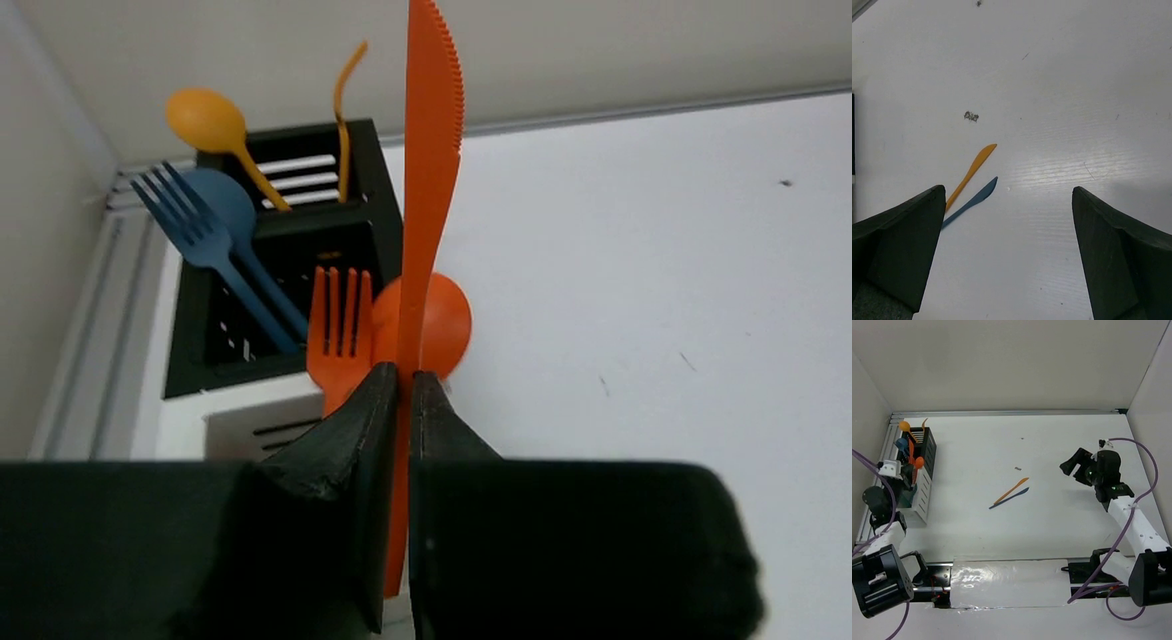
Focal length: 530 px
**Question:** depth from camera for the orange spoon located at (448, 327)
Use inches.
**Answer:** About 7.2 in.

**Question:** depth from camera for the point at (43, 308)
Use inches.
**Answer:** About 16.2 in.

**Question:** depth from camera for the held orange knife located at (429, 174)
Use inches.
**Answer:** About 5.2 in.

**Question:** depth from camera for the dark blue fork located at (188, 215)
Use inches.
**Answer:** About 9.0 in.

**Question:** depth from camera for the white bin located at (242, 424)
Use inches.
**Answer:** About 7.7 in.

